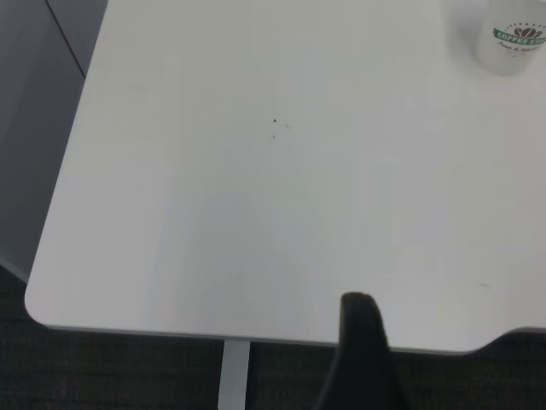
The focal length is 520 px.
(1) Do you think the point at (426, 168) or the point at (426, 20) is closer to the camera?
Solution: The point at (426, 168).
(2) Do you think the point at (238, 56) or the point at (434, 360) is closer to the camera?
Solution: The point at (238, 56).
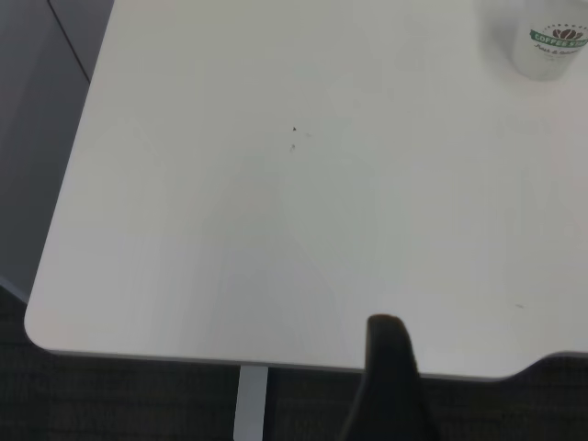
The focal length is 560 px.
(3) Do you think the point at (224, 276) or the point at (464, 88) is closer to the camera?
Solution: The point at (224, 276).
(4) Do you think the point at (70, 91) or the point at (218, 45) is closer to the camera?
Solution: The point at (218, 45).
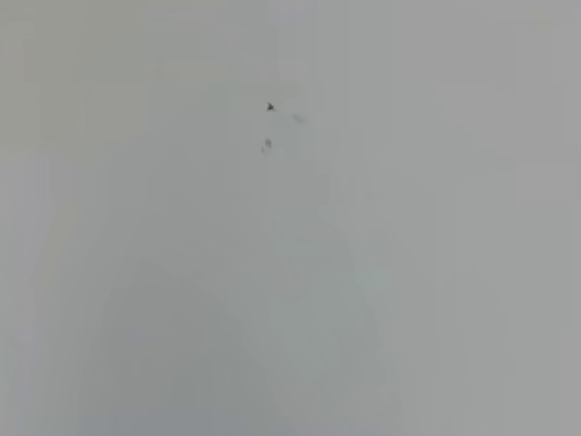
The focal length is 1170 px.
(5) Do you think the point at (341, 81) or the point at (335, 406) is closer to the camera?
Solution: The point at (335, 406).
